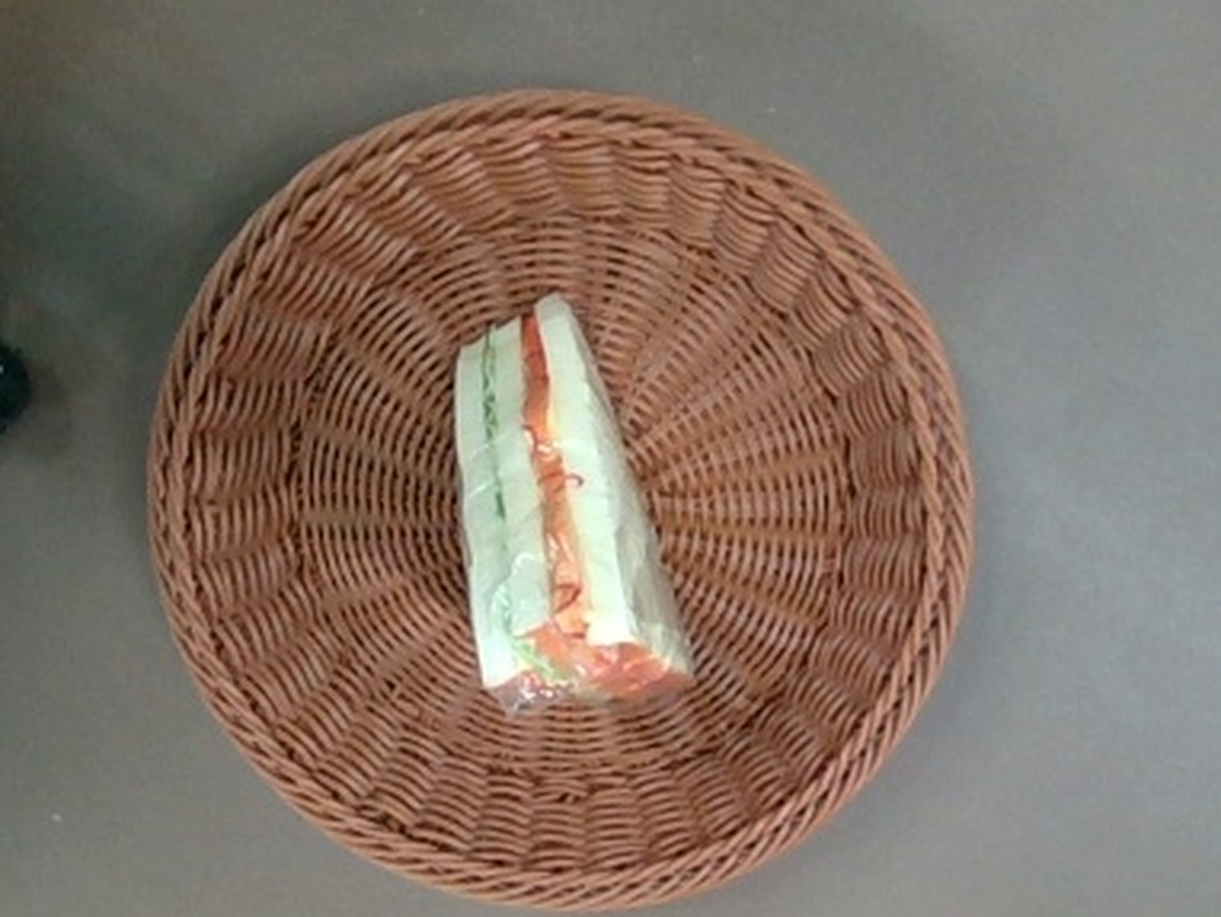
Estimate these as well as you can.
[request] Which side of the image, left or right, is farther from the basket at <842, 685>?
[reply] left
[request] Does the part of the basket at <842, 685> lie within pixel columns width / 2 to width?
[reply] yes
